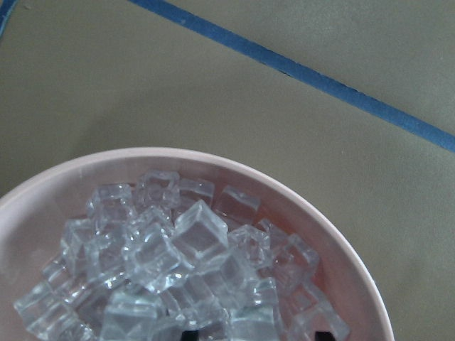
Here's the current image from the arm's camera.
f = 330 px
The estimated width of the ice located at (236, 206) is 24 millimetres.
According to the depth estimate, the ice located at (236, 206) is 186 millimetres from the camera.
